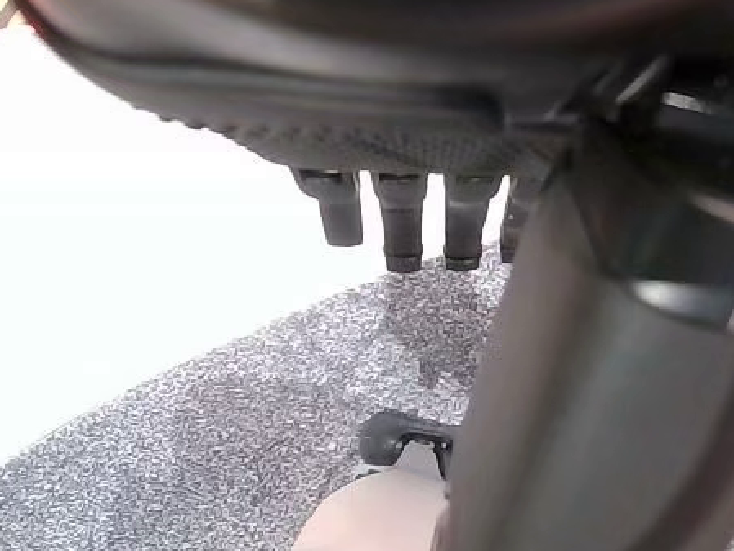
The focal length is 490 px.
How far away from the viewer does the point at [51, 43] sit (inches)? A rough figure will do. 4 inches.
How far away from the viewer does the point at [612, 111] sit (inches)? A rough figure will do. 3 inches.
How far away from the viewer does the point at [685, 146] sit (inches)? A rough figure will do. 3 inches.
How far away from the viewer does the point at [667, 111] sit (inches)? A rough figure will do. 3 inches.
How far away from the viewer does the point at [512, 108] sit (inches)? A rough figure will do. 3 inches.
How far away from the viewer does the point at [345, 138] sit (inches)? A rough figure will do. 3 inches.
